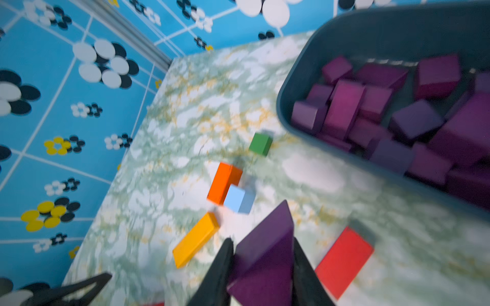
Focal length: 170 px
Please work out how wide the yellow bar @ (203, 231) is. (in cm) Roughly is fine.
approximately 3 cm
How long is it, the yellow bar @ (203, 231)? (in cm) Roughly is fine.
approximately 9 cm
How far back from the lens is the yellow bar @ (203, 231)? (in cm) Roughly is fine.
approximately 26 cm
